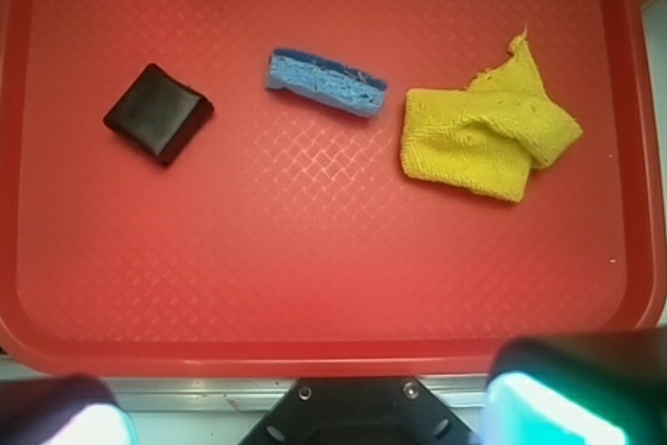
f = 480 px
> If the gripper fingers can only open to 4.5 cm, is the blue sponge narrow enough to fit between them? Format: JSON
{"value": true}
> To reach the black block @ (160, 110), which way would the yellow cloth @ (483, 128) need to slide across the image, right or left? Format: JSON
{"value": "left"}
> Is the black block @ (160, 110) too wide to be grasped by fingers that can open only to 2.1 cm? Format: JSON
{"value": true}
> Which side of the blue sponge is the black block @ (160, 110) on in the image, left or right? Format: JSON
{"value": "left"}
